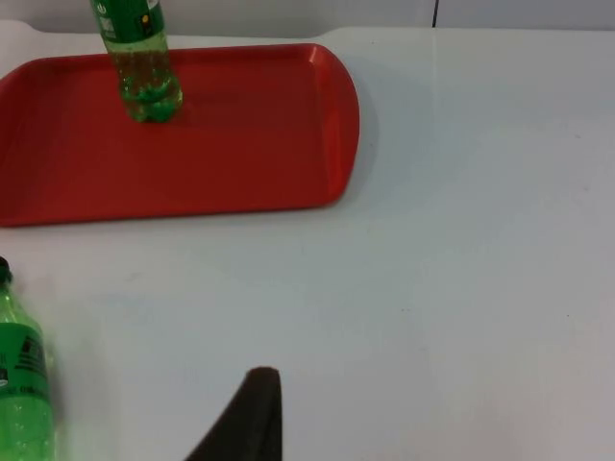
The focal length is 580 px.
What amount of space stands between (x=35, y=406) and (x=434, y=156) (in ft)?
1.33

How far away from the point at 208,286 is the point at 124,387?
102 millimetres

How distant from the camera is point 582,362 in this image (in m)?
0.43

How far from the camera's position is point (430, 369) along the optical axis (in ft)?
1.40

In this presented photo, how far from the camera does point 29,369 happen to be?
38.2 centimetres

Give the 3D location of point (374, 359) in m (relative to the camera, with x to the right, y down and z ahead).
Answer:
(0.050, 0.083, 0.434)

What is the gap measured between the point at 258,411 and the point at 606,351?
409 mm

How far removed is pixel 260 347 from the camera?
1.455ft

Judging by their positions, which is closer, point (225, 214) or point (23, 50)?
point (225, 214)

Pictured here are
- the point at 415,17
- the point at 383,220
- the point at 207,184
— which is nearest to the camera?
the point at 383,220

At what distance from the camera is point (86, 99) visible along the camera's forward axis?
25.40 inches

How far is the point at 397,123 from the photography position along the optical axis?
606 mm

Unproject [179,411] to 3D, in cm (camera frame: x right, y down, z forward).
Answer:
(-8.9, 11.6, 41.4)

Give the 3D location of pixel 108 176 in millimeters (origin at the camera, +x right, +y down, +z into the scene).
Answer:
(-191, -68, 566)

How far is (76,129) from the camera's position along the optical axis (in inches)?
24.14

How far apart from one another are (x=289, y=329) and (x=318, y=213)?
0.407 ft

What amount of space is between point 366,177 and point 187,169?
0.17 meters

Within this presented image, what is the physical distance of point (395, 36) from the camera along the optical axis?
70.9cm

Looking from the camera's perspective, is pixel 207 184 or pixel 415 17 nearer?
pixel 207 184

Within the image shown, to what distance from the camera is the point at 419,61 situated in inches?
26.53

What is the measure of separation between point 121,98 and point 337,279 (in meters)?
0.31

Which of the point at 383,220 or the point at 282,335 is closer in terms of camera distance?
the point at 282,335

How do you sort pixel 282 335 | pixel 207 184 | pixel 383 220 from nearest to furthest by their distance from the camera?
pixel 282 335 → pixel 383 220 → pixel 207 184
